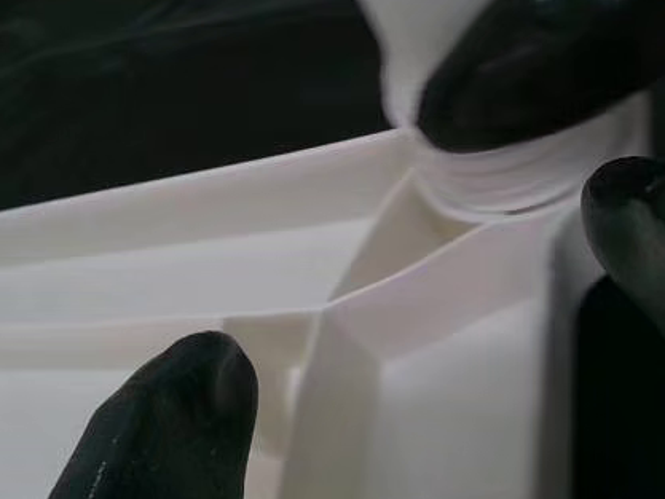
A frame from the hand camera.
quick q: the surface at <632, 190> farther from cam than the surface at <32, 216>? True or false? False.
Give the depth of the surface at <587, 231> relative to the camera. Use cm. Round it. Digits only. 10
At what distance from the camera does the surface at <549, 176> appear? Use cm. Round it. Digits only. 14
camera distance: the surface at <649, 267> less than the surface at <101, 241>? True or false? True.
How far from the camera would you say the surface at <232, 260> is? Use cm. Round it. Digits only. 23
